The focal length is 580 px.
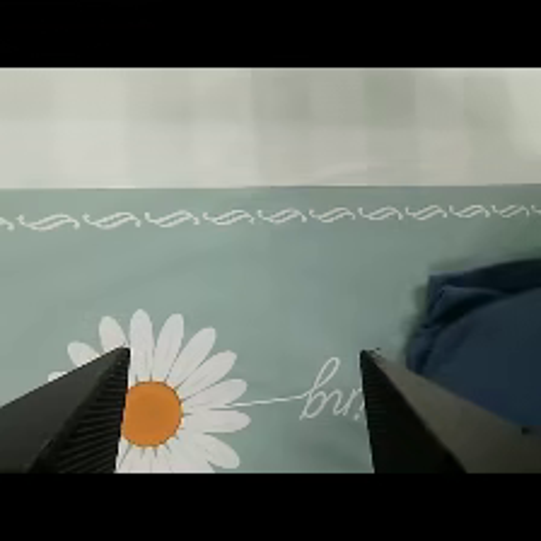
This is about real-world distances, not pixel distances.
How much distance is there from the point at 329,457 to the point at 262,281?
119mm

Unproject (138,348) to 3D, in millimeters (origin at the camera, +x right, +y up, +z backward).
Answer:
(-65, -40, -332)

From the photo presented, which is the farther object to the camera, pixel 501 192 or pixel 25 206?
pixel 501 192

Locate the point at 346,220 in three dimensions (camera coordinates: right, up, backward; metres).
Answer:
(0.061, 0.038, -0.375)

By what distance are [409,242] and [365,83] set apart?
0.109 m

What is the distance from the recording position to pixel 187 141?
1.136 feet

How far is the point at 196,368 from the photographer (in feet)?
1.119

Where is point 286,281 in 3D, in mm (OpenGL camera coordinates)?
(21, -1, -361)

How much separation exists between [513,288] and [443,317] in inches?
2.39

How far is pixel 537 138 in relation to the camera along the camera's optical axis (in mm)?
422

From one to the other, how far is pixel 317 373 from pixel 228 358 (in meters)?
0.059

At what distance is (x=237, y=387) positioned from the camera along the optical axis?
347 millimetres

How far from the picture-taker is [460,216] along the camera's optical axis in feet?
1.313

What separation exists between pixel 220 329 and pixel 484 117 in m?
0.241

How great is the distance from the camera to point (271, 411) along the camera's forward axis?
353 millimetres

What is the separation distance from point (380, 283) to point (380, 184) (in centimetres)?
6.6

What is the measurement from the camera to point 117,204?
0.333m

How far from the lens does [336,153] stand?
0.375 m

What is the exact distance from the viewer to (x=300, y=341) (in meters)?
0.362
